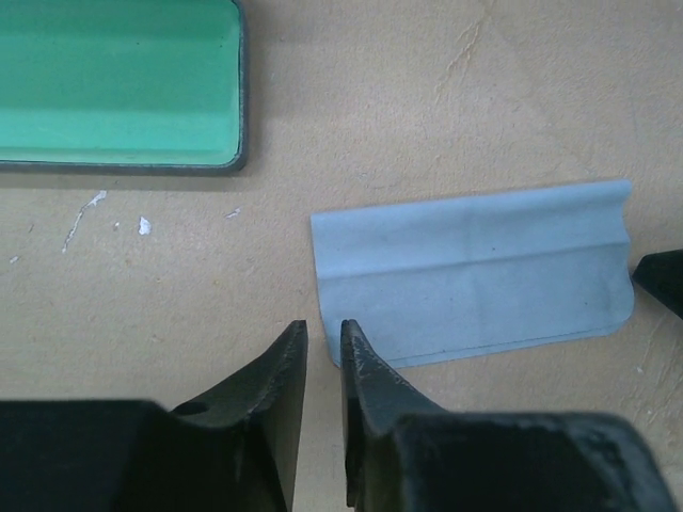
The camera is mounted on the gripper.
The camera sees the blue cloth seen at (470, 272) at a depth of 17.8 cm.
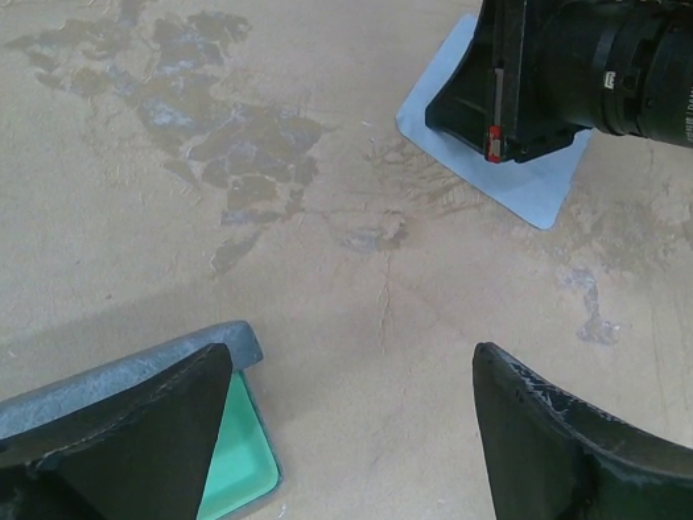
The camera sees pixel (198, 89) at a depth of 31.2 cm.
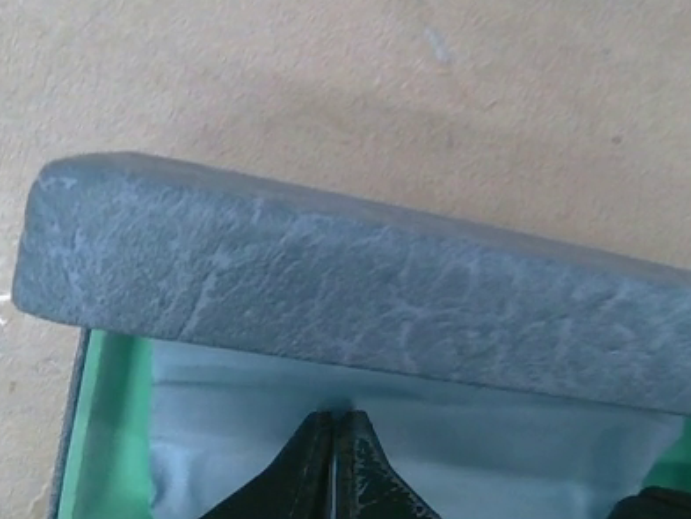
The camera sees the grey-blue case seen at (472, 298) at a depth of 8.0 cm.
